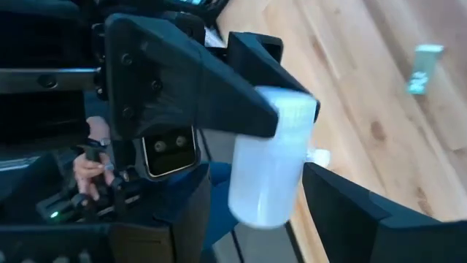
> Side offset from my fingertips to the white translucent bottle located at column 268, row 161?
right: 0.3 cm
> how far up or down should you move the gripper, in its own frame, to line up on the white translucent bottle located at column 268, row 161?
up: 0.6 cm
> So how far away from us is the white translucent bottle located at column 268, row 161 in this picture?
~10.5 cm
